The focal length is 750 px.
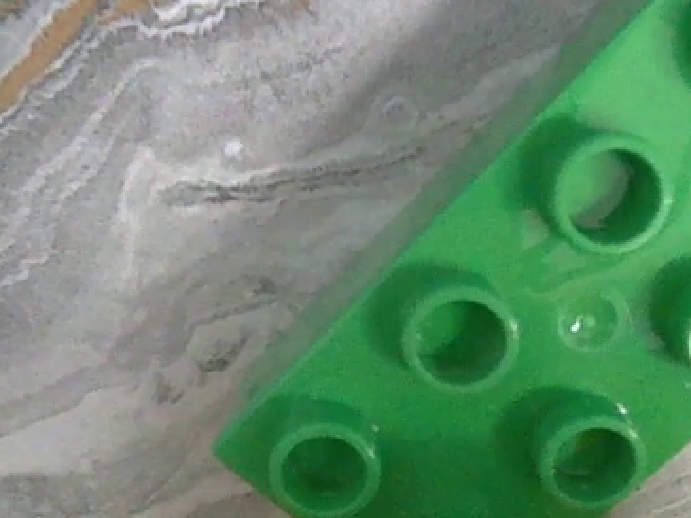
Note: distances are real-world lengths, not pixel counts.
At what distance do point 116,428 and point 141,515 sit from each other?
0.012 meters

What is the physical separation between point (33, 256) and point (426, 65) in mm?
46

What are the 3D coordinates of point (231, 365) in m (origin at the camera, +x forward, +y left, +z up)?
(0.084, 0.013, -0.012)

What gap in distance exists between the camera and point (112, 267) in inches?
3.25

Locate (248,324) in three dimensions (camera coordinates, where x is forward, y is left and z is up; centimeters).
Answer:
(8.3, 1.0, -0.7)

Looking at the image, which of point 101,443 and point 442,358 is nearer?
point 442,358

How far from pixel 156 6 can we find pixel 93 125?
0.044 ft

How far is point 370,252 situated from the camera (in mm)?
75

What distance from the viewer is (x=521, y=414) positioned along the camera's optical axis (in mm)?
63

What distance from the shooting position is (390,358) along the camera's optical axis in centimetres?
6.2

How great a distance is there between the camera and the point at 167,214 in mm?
81

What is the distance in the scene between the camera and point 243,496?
0.289ft

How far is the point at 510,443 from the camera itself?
0.207ft

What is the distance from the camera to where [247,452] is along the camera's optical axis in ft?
0.214

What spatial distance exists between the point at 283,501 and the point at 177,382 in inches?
1.10

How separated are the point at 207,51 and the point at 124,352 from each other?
3.4cm

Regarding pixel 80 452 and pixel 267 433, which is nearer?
pixel 267 433

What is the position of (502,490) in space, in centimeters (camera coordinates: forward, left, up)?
(6.4, -1.4, -2.1)

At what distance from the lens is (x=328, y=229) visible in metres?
0.080

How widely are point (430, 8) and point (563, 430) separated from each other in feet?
0.140

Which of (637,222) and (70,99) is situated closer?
(637,222)
